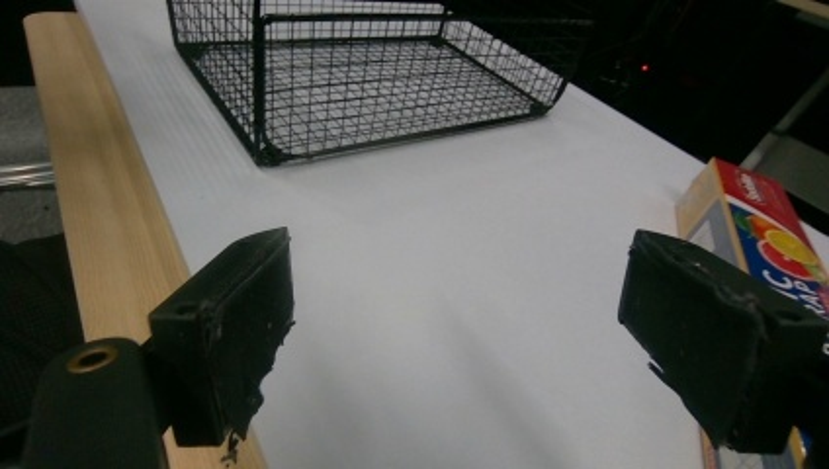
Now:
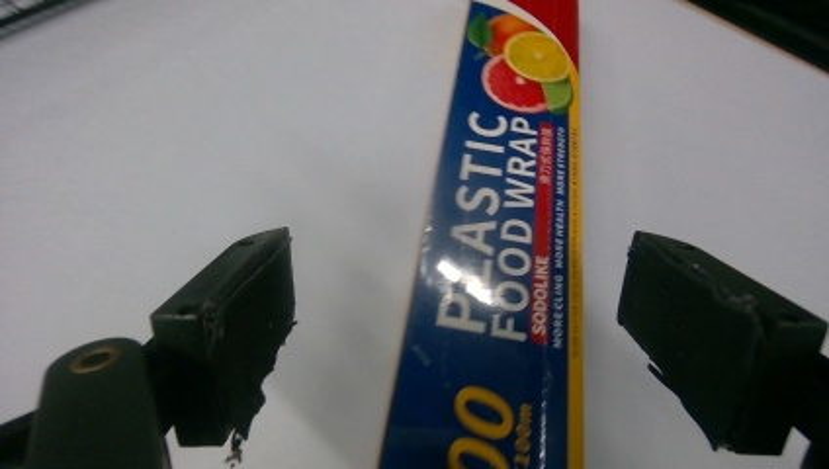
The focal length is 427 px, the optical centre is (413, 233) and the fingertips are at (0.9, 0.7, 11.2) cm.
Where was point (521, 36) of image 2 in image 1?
[773, 231]
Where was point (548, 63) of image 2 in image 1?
[800, 252]
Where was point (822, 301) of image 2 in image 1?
out of view
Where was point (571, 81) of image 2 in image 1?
[823, 267]
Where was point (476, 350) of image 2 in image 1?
out of view
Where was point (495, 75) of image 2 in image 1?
[767, 251]
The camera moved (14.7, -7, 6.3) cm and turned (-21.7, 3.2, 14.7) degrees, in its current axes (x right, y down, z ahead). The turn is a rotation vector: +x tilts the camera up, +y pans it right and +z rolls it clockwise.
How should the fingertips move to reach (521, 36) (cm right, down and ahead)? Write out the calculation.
In image 1: (773, 231)
Lens distortion: small
Corrected for the turn = (773, 231) rotated by (21.7, -3.2, -14.7) degrees = (739, -33)
Parallax in x = 739 - 521 = 218 px
Pixels from centre = 739 - 413 = 326 px
Depth = (focal length * move right - pixels from centre * move ahead) / parallax = (427 * 14.7 - 326 * 6.3) / 218 = (6276.9 - 2053.8) / 218 = 4223.1 / 218 = 19.4 cm
Right of the camera = (x - centre x) * depth / focal length = (521 - 413) * 19.4 / 427 = 4.9 cm
Down from the camera = (y - centre y) * depth / focal length = (36 - 233) * 19.4 / 427 = -9.0 cm
From the fingertips = (right, down, depth) - fingertips = (4.9, -9.0, 19.4) - (0.9, 0.7, 11.2) = (4.0, -9.7, 8.2) cm
If I closed now, would that point be between the fingertips? no
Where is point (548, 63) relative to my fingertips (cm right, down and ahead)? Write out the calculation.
In image 1: (800, 252)
Lens distortion: small
Corrected for the turn = (800, 252) rotated by (21.7, -3.2, -14.7) degrees = (766, -15)
Parallax in x = 766 - 548 = 218 px
Pixels from centre = 766 - 413 = 353 px
Depth = (focal length * move right - pixels from centre * move ahead) / parallax = (427 * 14.7 - 353 * 6.3) / 218 = (6276.9 - 2223.9) / 218 = 4053 / 218 = 18.6 cm
Right of the camera = (x - centre x) * depth / focal length = (548 - 413) * 18.6 / 427 = 5.9 cm
Down from the camera = (y - centre y) * depth / focal length = (63 - 233) * 18.6 / 427 = -7.4 cm
From the fingertips = (right, down, depth) - fingertips = (5.9, -7.4, 18.6) - (0.9, 0.7, 11.2) = (5.0, -8.1, 7.4) cm
If I closed now, would that point be between the fingertips? no
